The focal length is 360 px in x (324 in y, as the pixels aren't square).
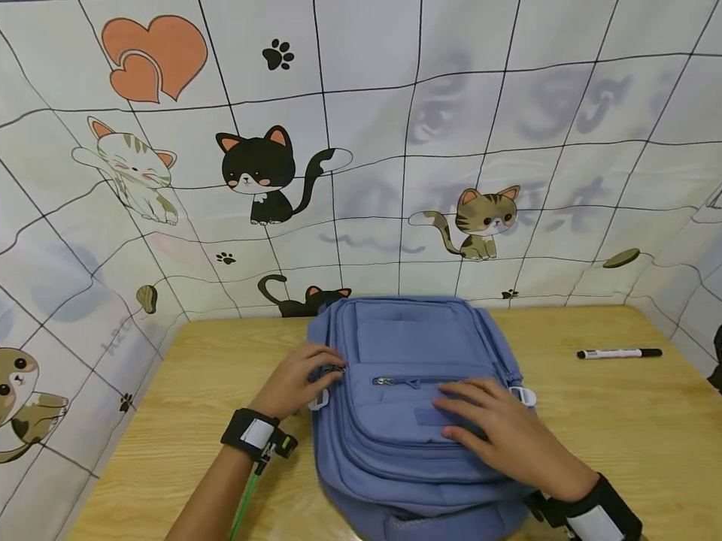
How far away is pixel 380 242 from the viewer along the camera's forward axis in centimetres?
66.9

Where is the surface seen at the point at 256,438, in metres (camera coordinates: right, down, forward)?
(-0.132, 0.235, 0.443)

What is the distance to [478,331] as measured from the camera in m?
0.654

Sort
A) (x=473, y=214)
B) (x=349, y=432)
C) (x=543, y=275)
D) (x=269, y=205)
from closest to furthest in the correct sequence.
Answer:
(x=349, y=432), (x=269, y=205), (x=473, y=214), (x=543, y=275)

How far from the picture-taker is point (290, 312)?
0.793 m

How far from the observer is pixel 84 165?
1.613 ft

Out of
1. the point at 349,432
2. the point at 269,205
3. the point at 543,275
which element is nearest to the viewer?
the point at 349,432

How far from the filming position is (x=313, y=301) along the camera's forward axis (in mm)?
772

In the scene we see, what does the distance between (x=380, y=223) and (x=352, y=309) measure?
18.1 cm

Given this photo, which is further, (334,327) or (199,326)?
(199,326)

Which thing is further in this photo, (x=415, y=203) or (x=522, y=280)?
(x=522, y=280)

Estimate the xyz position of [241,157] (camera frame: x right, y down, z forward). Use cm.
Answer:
(-16.7, -17.4, 48.9)

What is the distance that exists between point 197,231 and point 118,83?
24.5cm

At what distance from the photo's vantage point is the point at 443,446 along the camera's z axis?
451 mm

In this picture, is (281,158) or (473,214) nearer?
(281,158)

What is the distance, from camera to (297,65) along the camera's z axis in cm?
42.1

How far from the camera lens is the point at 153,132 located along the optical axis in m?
0.447

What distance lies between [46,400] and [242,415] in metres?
0.248

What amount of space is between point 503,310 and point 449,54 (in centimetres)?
56.4

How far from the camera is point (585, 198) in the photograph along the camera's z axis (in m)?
0.616

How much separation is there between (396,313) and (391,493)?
299 millimetres

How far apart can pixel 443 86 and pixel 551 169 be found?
235 millimetres

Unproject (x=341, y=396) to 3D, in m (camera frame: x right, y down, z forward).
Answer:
(-0.030, 0.212, 0.538)
